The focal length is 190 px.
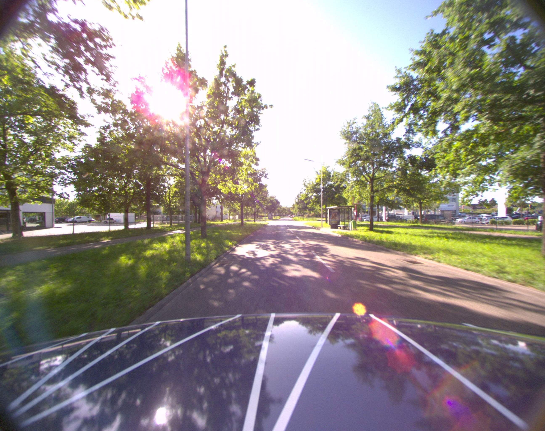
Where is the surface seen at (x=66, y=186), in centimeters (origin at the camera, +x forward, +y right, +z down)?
(1594, -1724, -262)

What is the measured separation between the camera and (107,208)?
19.1 meters

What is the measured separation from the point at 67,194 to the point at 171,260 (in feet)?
46.4

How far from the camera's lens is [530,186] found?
7.22 meters

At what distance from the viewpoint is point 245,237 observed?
46.3 feet

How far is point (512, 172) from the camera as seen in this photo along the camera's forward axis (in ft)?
16.6

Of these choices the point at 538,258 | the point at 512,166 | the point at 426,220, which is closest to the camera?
the point at 512,166

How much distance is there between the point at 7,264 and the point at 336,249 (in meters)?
12.2

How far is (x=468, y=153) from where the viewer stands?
874 centimetres

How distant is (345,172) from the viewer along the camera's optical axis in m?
15.9

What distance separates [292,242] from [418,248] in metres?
6.20

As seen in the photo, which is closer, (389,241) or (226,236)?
(389,241)

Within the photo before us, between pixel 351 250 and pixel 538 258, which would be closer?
pixel 538 258

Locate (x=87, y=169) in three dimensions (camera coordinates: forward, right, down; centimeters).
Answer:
(1431, -1391, -361)

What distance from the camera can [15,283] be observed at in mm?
4419

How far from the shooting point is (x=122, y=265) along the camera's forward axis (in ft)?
20.3

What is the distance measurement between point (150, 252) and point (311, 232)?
13699 millimetres

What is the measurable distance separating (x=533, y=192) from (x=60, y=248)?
1963cm

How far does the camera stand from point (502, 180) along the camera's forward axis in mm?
5782

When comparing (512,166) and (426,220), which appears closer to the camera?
(512,166)

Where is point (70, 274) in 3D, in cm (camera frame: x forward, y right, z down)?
(510, -540, 152)

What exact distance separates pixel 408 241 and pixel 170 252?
491 inches

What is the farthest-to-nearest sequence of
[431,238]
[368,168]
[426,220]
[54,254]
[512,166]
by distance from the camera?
1. [426,220]
2. [368,168]
3. [431,238]
4. [54,254]
5. [512,166]
